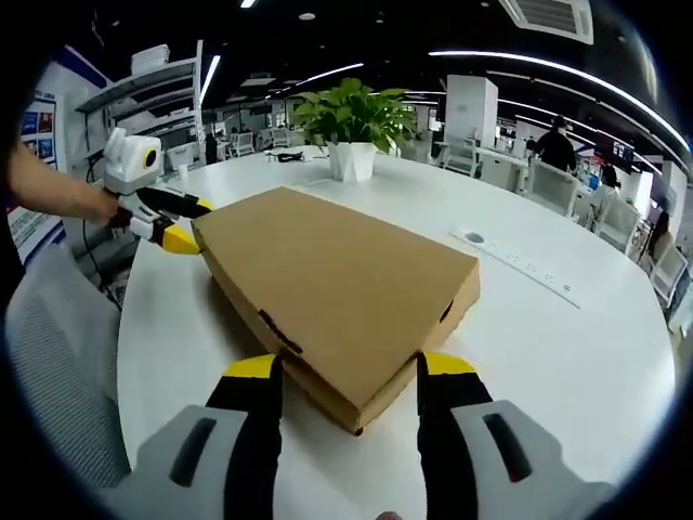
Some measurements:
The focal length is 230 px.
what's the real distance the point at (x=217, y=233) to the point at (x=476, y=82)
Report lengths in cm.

608.7 centimetres

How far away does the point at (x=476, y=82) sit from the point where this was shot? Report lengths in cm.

350.6 centimetres

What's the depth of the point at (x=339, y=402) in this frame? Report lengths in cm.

8.8 centimetres

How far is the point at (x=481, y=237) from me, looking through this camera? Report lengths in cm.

39.5 centimetres

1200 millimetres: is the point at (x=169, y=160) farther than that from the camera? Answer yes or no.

yes

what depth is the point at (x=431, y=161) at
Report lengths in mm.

4328 millimetres

